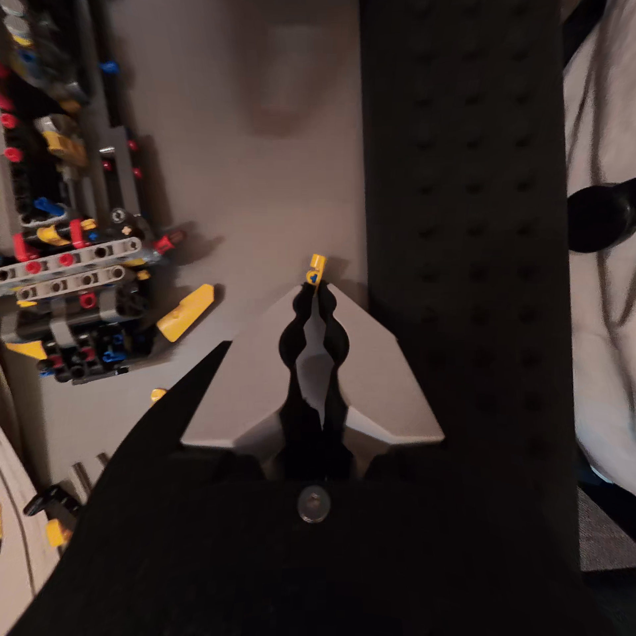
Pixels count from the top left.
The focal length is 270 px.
Operator: Now find how far pixel (250, 385) is from pixel (499, 1). (in metres)
Robot: Approx. 0.212 metres
Operator: Now find how far pixel (539, 8) is from pixel (481, 420). (in metres)
Robot: Approx. 0.203 metres
Operator: Is pixel (250, 385) nearer the camera than pixel (539, 8), or is it the reverse?
Robot: Pixel (250, 385)
Operator: Judging by depth only, is pixel (92, 333) nearer to the viewer than pixel (157, 352)? Answer yes or no.
Robot: Yes
